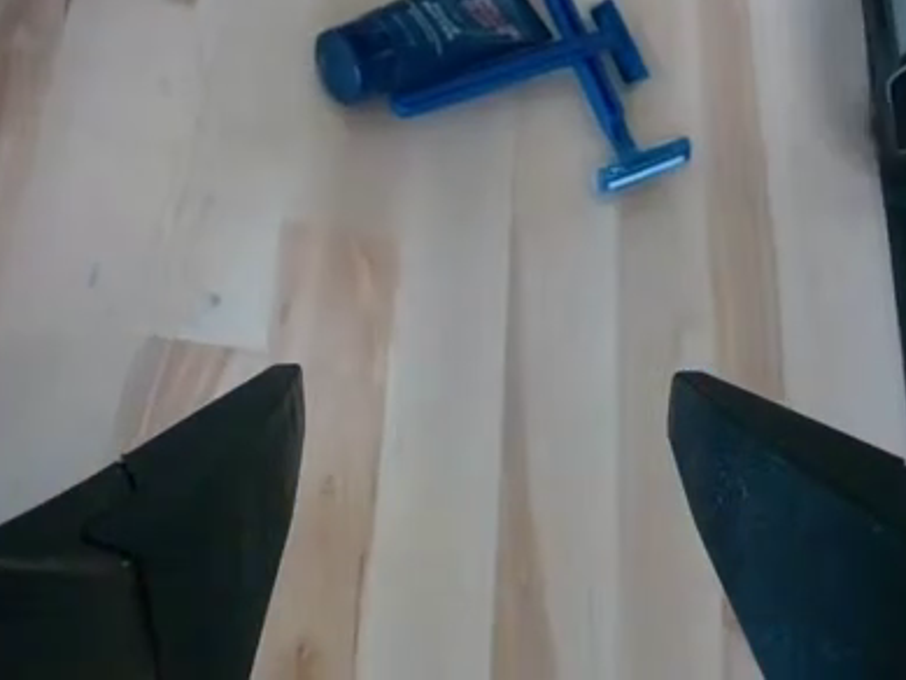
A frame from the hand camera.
How close are the fingertips to the dark blue tube located at (427, 26), distance-wise? Answer in inches. Roughly is fine.
Answer: About 8 inches.
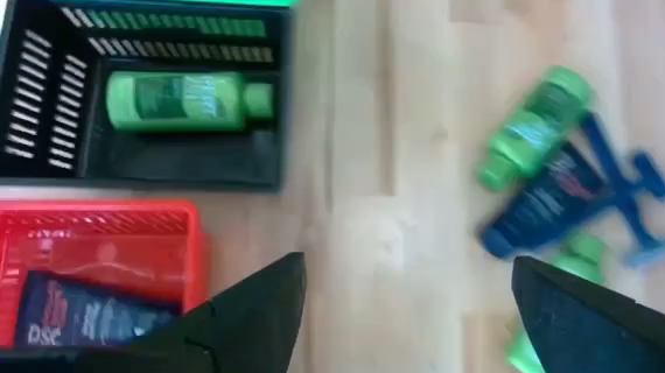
How close are the fingertips to the dark packet located at (70, 305), distance-wise? Answer in inches. Roughly is fine.
Answer: About 9 inches.
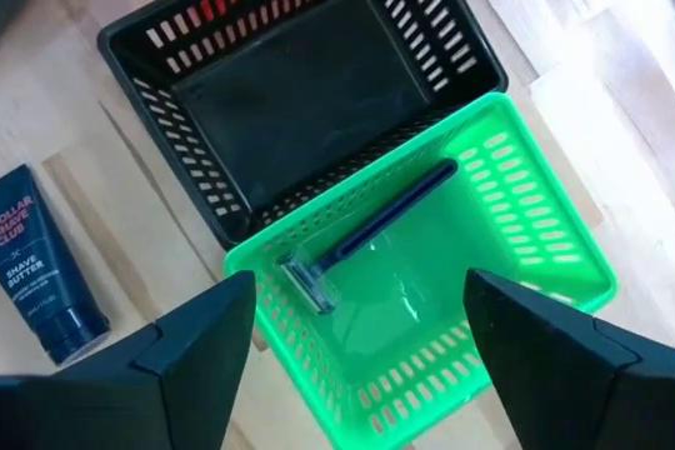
How close are the fingertips to the green basket located at (546, 225), distance-wise? Answer in inches. Roughly is fine.
Answer: About 6 inches.
